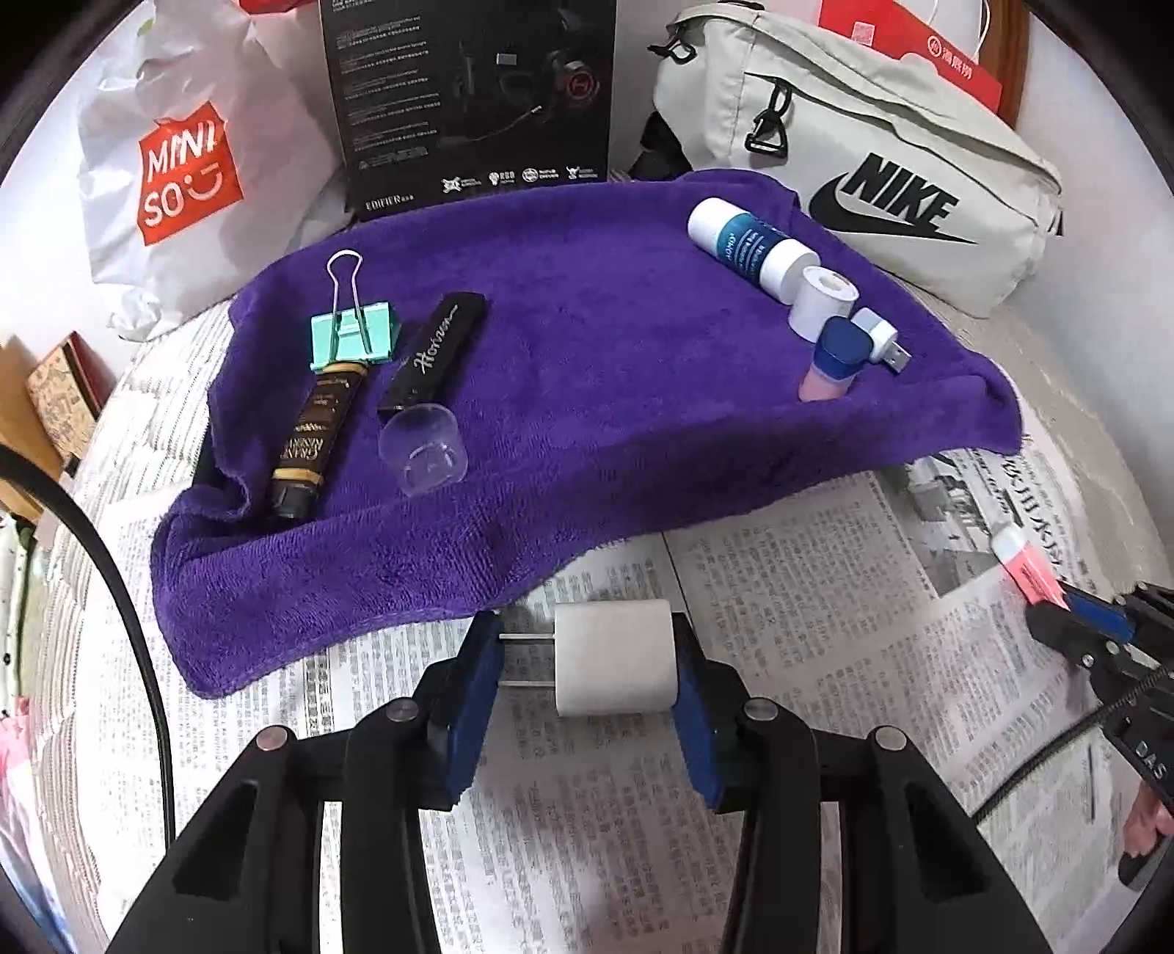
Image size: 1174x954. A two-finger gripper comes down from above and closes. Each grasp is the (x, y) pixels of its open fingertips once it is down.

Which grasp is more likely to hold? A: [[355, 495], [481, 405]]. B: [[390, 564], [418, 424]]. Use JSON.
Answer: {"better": "A", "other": "blocked"}

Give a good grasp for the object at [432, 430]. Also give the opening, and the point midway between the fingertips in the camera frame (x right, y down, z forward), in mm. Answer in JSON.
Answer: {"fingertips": [[412, 506], [429, 386]], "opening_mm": 55, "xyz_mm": [-56, -25, 151]}

